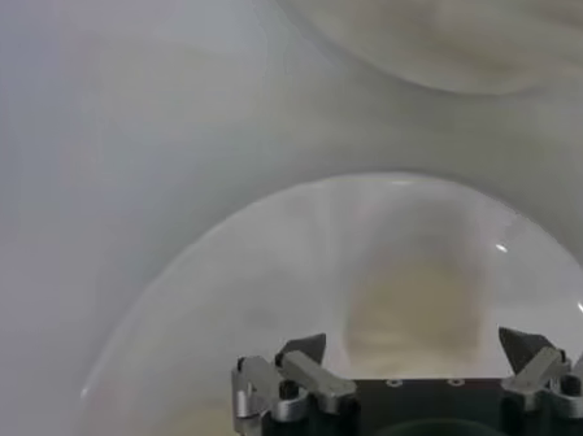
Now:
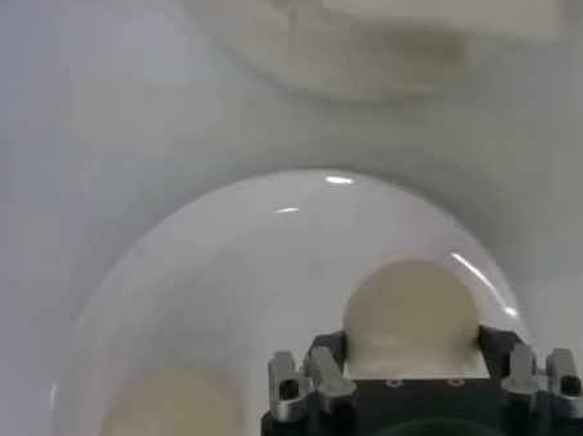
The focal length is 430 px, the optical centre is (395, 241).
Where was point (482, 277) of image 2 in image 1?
[579, 304]
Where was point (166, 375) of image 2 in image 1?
[206, 415]
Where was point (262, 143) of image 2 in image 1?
[327, 134]
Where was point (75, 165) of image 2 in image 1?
[103, 152]
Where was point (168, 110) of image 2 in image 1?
[216, 89]
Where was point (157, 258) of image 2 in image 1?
[201, 272]
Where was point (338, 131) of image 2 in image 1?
[416, 123]
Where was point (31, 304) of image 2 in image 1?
[44, 321]
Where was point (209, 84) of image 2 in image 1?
[267, 60]
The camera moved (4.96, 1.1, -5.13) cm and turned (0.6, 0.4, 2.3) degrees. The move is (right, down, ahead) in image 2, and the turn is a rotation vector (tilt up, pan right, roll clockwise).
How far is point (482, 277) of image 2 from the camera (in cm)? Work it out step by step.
Same point in image 1: (579, 304)
Lens distortion: small
Without the rotation = (579, 304) rotated by (-0.6, -0.4, -2.3) degrees = (578, 301)
Shift in x = 578 - 482 = 96 px
Pixels from centre = 578 - 395 = 183 px
Depth = (focal length × move right - pixels from centre × move ahead) / shift = (430 × 4.96 - 183 × (-5.13)) / 96 = (2132.8 - (-938.79)) / 96 = 3071.59 / 96 = 32.0 cm
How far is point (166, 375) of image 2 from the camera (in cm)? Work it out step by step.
Same point in image 1: (206, 415)
Lens distortion: small
Without the rotation = (206, 415) rotated by (-0.6, -0.4, -2.3) degrees = (209, 428)
Shift in y = 428 - 375 = 53 px
Pixels from centre = 428 - 241 = 187 px
Depth = (focal length × move down - pixels from centre × move ahead) / shift = (430 × 1.1 - 187 × (-5.13)) / 53 = (473 - (-959.31)) / 53 = 1432.31 / 53 = 27.0 cm
